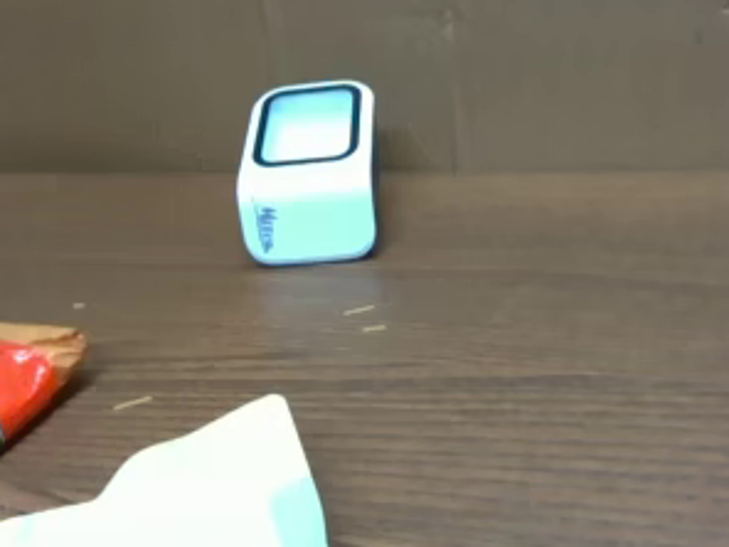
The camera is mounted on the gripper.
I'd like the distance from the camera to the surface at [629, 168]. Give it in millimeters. 607 mm
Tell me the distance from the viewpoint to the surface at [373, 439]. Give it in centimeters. 37.9 cm
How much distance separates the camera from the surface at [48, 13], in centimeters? 71.4 cm
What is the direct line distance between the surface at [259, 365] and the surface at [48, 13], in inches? 18.0 in
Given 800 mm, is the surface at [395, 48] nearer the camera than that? Yep
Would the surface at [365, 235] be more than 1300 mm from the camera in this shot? Nope
